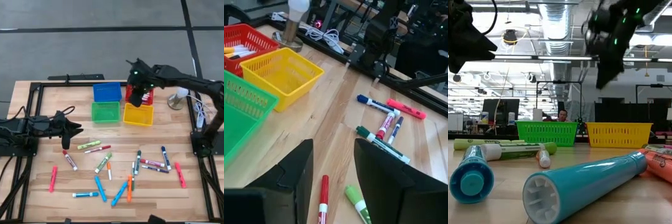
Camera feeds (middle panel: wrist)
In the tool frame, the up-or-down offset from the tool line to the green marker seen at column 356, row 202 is 16.8 cm down.
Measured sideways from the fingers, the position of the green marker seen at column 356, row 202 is 4.7 cm right.
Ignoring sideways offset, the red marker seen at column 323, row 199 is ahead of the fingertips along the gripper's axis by 12.8 cm.
